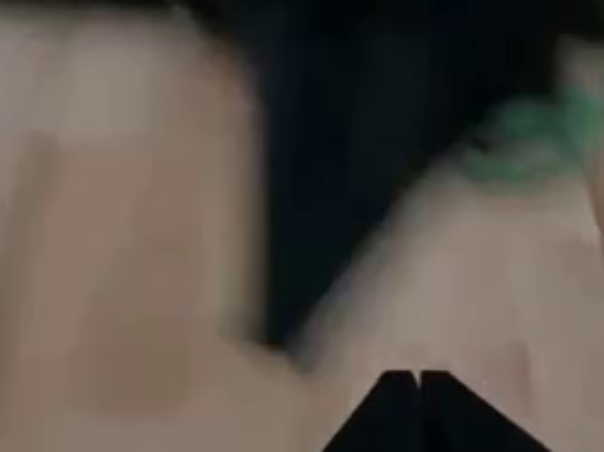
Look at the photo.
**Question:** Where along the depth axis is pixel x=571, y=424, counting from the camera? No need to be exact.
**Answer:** 0.29 m

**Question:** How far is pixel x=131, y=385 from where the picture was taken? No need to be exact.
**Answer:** 0.30 m

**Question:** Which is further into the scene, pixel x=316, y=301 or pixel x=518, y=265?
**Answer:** Pixel x=518, y=265

